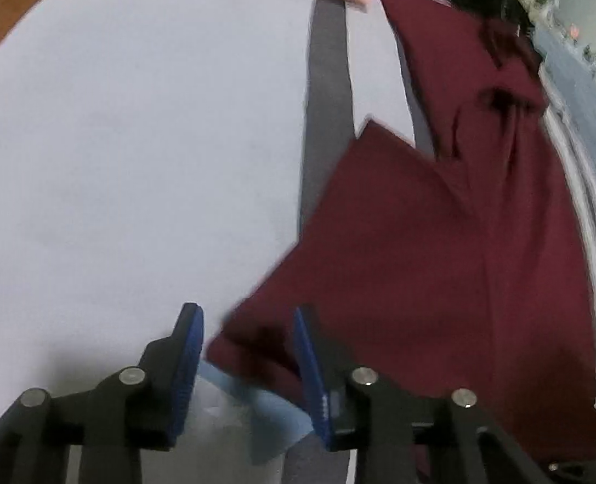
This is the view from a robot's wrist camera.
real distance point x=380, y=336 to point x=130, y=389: 14.8 centimeters
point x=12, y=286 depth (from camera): 14.1 centimeters
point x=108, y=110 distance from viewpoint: 19.8 centimeters
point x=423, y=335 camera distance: 19.4 centimeters
